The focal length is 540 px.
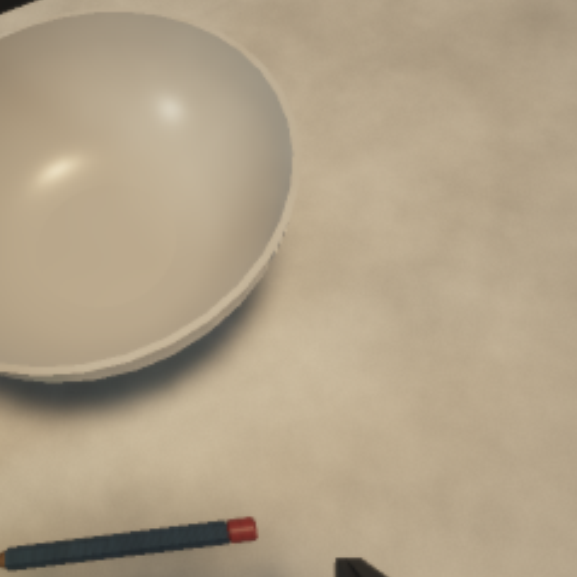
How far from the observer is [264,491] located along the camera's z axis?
22.7 centimetres

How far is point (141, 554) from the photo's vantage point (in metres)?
0.20

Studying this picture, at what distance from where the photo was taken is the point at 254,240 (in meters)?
0.24

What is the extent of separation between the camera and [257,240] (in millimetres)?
242

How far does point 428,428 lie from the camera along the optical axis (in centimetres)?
24.7

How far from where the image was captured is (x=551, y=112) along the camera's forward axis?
0.33m

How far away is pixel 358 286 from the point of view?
27.5 centimetres

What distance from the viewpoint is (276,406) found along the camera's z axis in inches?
9.60
